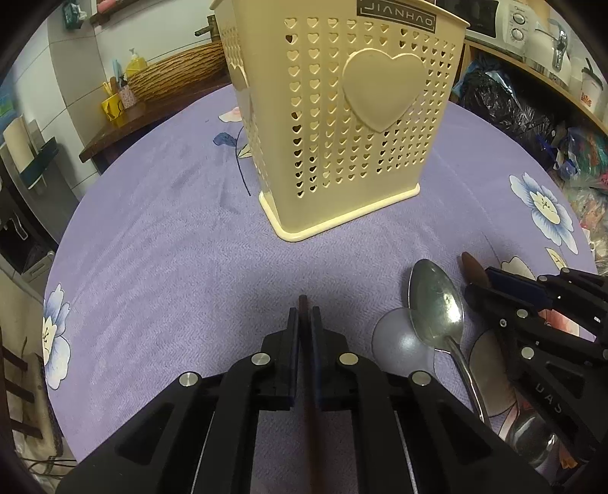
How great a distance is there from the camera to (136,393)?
10.0 cm

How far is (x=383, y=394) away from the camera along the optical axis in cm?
5.5

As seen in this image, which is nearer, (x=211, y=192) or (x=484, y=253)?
(x=484, y=253)

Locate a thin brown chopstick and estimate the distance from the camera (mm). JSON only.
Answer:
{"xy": [304, 302], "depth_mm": 134}

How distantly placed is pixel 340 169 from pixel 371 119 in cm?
3.6

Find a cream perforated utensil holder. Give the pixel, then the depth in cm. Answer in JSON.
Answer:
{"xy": [342, 133], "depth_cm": 10.8}

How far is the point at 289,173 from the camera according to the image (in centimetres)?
11.6

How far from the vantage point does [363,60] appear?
0.074 meters

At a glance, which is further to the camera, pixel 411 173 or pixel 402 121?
pixel 411 173

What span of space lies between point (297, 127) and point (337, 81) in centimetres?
2.9

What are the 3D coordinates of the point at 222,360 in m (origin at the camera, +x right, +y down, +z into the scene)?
(-0.046, 0.059, 0.116)

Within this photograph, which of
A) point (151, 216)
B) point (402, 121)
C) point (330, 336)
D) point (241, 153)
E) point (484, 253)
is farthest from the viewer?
point (241, 153)

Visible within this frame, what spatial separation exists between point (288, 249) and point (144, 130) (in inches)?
29.50

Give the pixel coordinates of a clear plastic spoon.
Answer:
(395, 342)

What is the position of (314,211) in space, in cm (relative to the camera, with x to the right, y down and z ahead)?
(0.6, -2.8, 14.8)

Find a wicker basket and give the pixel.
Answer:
[175,72]

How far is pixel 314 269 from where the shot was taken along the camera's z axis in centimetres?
14.7

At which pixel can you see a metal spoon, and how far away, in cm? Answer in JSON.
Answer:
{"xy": [435, 303], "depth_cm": 11.3}

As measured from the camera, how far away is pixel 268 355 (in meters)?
0.076

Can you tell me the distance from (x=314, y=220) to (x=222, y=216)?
7.5 cm

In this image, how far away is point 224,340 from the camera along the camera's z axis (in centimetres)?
12.3

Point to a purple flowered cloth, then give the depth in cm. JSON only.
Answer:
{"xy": [170, 247], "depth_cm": 16.2}

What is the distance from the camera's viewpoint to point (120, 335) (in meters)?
0.121
